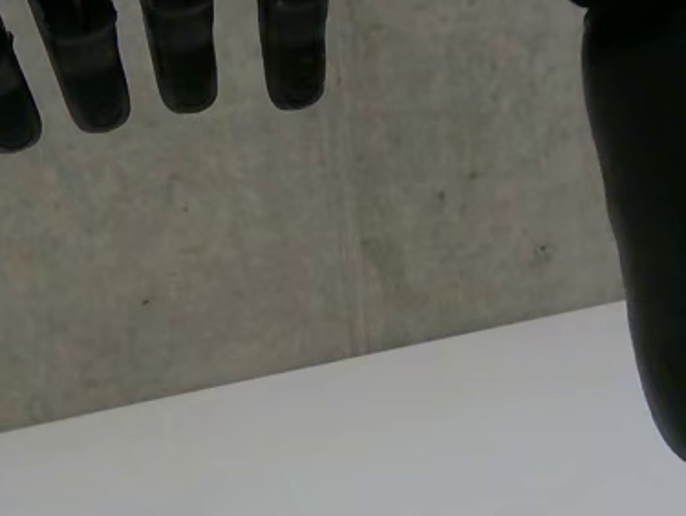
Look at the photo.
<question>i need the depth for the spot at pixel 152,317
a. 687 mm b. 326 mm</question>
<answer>a.</answer>
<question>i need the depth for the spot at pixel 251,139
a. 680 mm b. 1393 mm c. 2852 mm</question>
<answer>a.</answer>
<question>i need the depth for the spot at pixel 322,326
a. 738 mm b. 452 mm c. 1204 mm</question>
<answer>a.</answer>
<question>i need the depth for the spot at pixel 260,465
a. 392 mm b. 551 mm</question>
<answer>b.</answer>
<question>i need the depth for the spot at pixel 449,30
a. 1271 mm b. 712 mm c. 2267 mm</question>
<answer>b.</answer>
